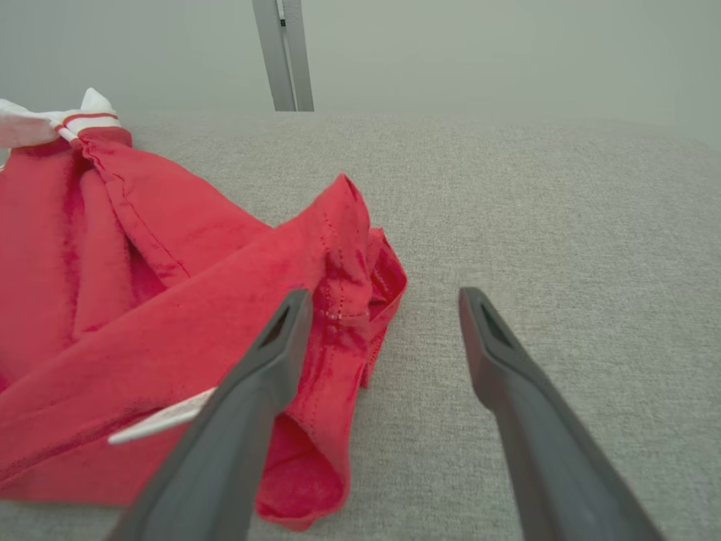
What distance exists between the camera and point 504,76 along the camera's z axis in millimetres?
605

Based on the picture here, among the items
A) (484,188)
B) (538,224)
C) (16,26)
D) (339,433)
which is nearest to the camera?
(339,433)

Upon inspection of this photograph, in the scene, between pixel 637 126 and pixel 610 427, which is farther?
pixel 637 126

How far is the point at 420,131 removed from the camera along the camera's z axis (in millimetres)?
340

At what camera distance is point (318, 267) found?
12.6cm

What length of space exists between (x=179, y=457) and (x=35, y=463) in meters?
0.100

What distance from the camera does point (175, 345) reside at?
124 millimetres

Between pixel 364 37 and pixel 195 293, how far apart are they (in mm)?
610

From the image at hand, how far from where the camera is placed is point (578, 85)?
23.48 inches

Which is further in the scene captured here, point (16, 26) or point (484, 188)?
point (16, 26)

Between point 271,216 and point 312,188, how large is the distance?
4.1cm

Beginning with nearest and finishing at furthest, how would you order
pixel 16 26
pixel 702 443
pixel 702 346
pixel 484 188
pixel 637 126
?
pixel 702 443
pixel 702 346
pixel 484 188
pixel 637 126
pixel 16 26

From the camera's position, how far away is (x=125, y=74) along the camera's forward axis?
69.0cm

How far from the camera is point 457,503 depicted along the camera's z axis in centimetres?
13.1

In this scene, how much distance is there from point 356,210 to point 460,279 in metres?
0.088

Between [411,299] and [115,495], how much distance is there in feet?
0.468

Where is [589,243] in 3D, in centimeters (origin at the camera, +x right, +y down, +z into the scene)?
(13.9, -1.7, 22.0)

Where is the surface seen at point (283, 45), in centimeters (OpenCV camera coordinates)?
(-12.9, -38.0, 62.2)

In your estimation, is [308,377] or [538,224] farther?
[538,224]

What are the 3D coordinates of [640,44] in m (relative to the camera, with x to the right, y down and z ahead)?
(0.433, -0.350, 0.544)

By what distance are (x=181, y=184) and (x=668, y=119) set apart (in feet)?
2.545

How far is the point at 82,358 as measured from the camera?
12.1 cm

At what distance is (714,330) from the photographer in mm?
174
